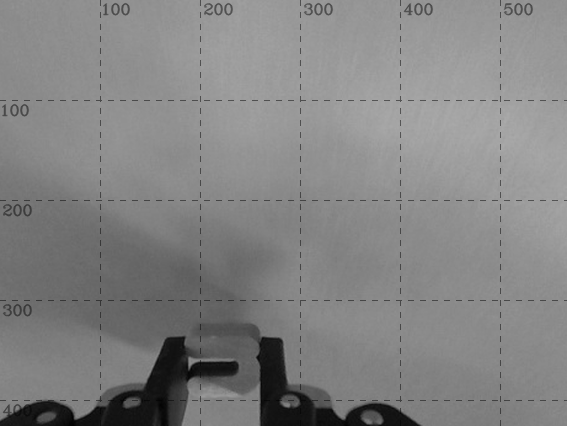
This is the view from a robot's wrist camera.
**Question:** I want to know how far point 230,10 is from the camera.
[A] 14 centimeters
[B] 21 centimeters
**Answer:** [A]

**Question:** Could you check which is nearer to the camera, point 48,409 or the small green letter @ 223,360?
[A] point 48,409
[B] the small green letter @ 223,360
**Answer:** [A]

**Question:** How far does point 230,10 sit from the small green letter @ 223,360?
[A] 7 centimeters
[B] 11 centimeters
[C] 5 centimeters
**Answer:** [B]

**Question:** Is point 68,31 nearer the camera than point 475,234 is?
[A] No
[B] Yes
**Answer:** [B]

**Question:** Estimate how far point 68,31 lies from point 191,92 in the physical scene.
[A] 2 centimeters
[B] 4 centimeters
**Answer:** [B]

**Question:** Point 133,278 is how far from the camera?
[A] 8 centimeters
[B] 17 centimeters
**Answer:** [B]

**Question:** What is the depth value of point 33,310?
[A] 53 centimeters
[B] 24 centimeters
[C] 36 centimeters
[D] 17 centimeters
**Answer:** [D]

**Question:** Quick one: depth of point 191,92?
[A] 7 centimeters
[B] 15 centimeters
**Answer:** [B]

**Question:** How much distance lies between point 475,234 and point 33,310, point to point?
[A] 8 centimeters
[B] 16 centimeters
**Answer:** [B]

